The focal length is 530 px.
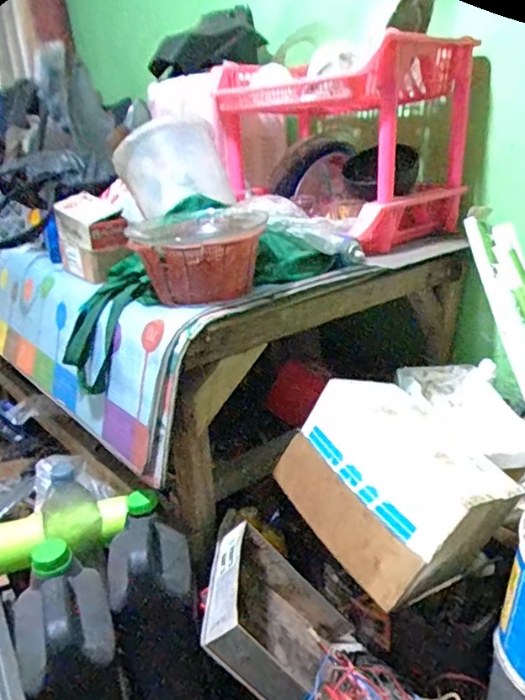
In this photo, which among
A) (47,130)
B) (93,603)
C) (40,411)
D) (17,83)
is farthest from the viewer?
(17,83)

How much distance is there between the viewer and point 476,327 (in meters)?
1.19

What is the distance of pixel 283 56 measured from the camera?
3.658 feet

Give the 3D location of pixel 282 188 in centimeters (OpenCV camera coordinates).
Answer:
(4.4, -35.9, 117.4)

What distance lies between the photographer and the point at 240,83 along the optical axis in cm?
111.1

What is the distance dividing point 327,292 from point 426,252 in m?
0.25

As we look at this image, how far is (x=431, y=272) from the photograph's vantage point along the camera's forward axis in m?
1.03

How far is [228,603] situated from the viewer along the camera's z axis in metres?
0.68

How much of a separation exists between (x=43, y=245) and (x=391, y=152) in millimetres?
723

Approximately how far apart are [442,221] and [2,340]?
3.240 ft

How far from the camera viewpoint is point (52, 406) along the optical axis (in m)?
1.32

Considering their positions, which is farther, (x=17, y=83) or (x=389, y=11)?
(x=17, y=83)

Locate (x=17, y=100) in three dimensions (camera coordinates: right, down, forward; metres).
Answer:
(-0.768, -0.781, 1.659)

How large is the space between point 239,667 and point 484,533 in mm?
379

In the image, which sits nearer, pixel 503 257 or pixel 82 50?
pixel 503 257

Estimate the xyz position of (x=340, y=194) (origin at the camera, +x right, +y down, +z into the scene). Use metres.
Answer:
(0.151, -0.301, 1.027)

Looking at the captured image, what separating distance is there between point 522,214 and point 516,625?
712mm

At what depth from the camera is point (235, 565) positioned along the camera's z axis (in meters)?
0.75

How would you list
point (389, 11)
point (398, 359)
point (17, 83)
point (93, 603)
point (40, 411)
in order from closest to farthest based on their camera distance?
point (93, 603) < point (389, 11) < point (398, 359) < point (40, 411) < point (17, 83)

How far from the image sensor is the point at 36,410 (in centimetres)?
128.9

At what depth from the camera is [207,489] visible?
84.3 centimetres

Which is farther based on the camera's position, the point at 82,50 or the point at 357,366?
the point at 82,50

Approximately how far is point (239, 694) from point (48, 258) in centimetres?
88.2
